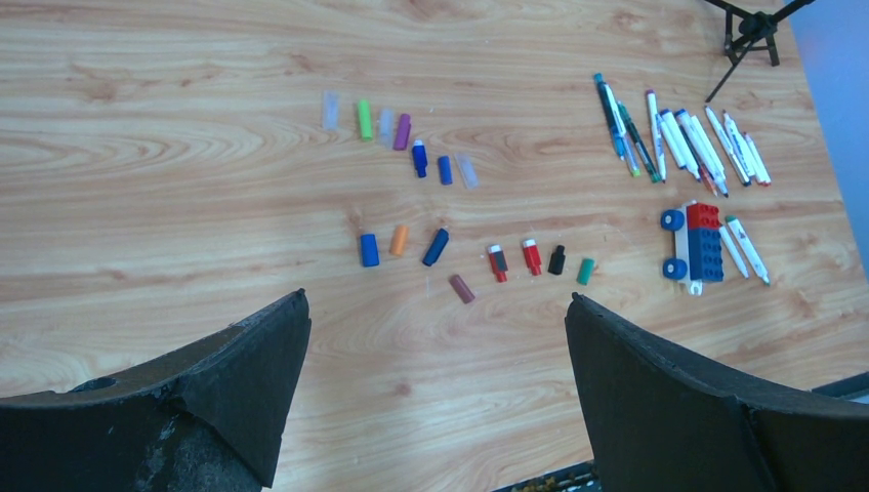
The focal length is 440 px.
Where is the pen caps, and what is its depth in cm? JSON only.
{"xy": [435, 247], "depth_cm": 46.0}
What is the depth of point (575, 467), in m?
0.476
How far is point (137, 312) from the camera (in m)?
0.374
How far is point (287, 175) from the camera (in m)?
0.436
